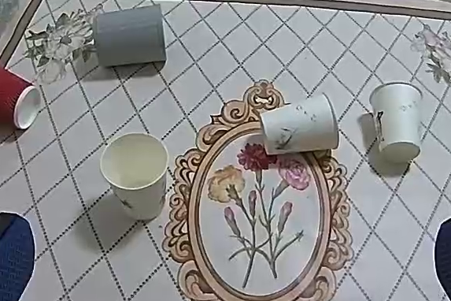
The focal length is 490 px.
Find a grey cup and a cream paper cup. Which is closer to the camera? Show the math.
Grey cup: pixel (131, 35), depth ≈ 68.8 cm
Cream paper cup: pixel (134, 175), depth ≈ 52.6 cm
Comparison: 52.6 < 68.8
Answer: cream paper cup
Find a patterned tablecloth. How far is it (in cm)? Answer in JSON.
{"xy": [316, 299], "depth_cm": 48.6}
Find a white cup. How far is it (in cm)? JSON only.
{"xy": [300, 126], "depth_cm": 58.9}
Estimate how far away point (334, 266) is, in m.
0.515
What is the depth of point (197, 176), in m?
0.599
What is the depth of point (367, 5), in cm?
86.2
